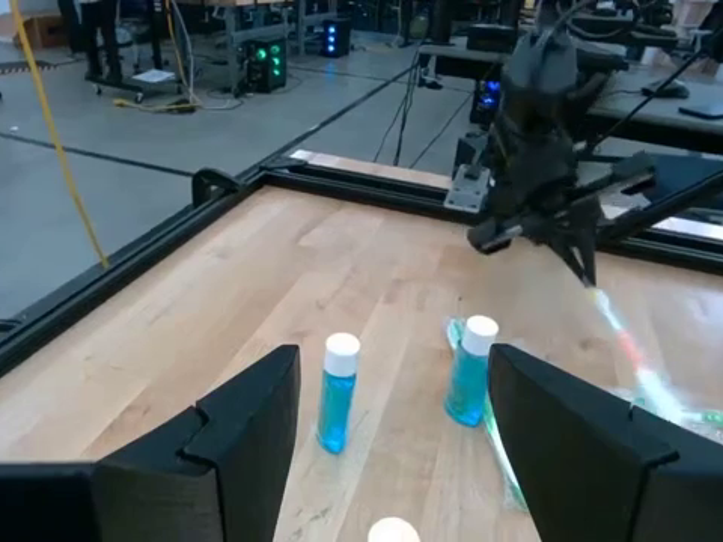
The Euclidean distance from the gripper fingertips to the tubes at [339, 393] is 228 millimeters.
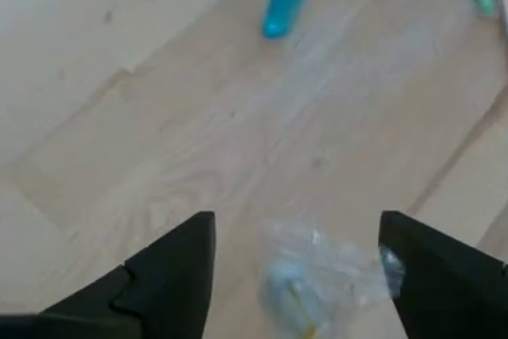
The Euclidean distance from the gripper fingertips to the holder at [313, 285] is 155 millimeters.
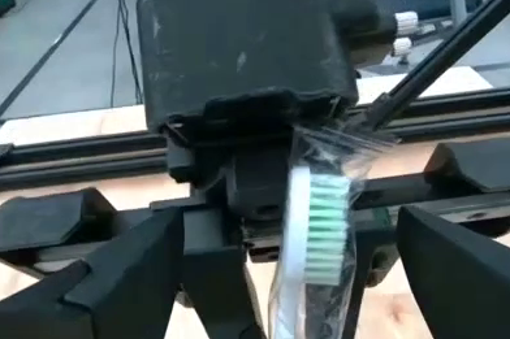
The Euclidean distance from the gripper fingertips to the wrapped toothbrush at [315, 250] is 10 millimeters.
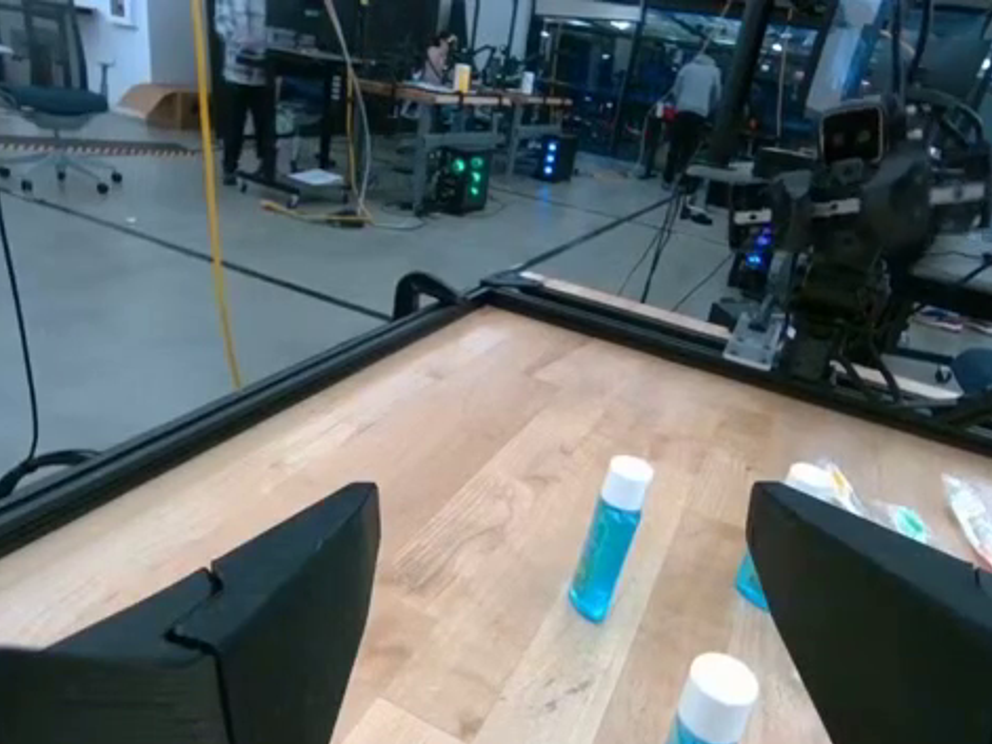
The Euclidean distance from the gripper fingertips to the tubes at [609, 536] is 259 millimeters.
